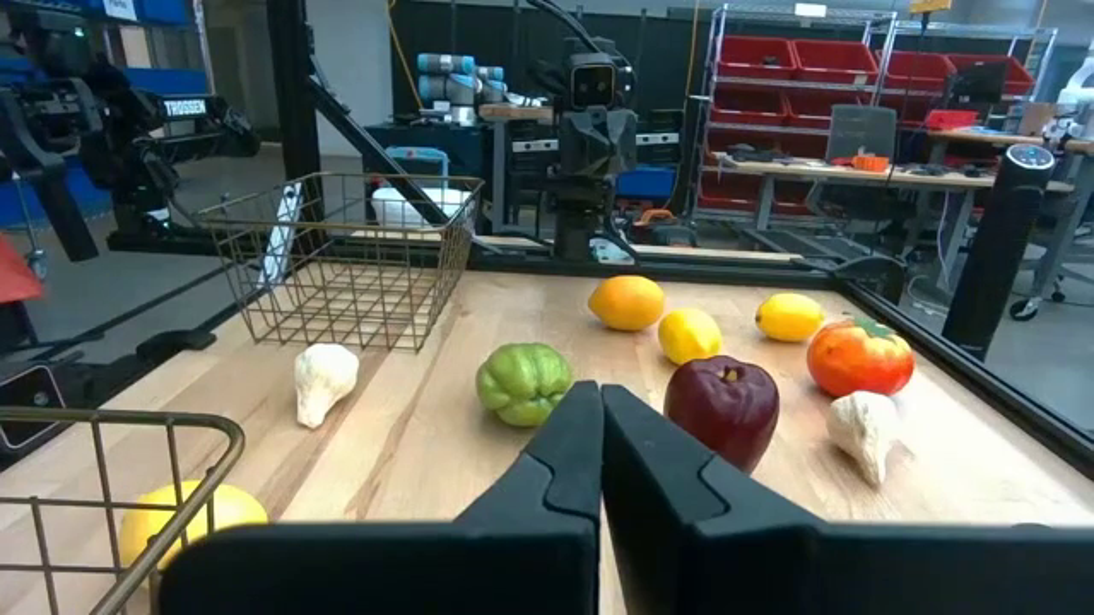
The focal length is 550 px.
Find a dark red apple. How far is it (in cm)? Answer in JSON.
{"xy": [723, 392], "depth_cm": 33.1}
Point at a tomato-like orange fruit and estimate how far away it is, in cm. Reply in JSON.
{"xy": [860, 357], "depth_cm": 45.1}
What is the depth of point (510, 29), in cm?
360.3
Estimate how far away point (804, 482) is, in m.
0.371
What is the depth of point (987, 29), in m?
3.800
